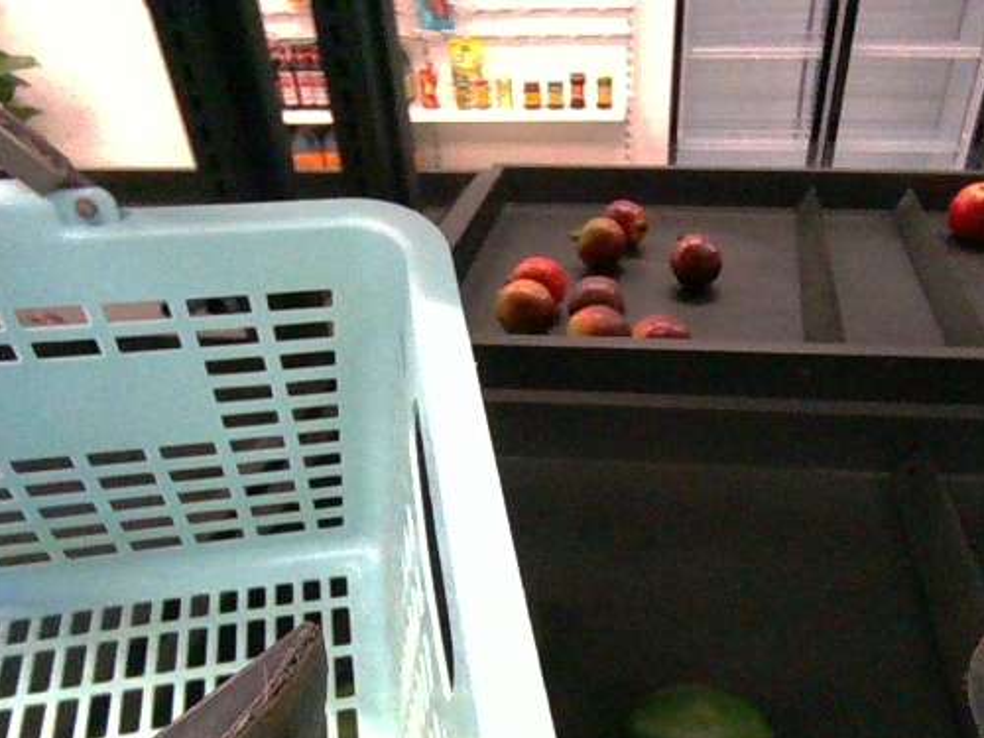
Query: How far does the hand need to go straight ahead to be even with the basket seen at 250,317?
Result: roughly 22.6 cm
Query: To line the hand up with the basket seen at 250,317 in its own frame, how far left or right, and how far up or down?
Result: left: 14.1 cm; down: 3.0 cm
